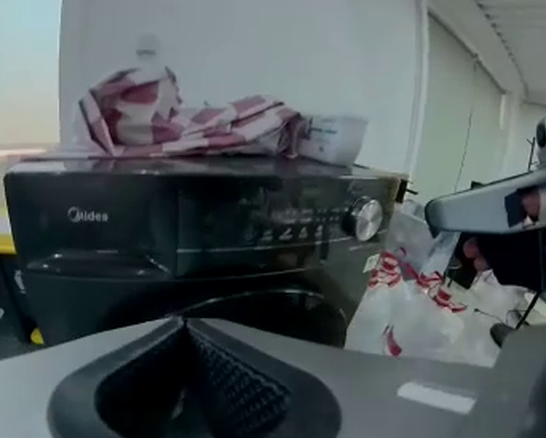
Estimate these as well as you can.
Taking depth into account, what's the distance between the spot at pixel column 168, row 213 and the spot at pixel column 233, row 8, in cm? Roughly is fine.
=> ~110 cm
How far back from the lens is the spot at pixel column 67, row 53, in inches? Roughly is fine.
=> That's 23 in.
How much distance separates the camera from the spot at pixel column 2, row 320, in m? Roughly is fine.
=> Somewhere near 0.58 m.
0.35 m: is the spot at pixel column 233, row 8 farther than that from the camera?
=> yes
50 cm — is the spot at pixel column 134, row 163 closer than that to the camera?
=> yes
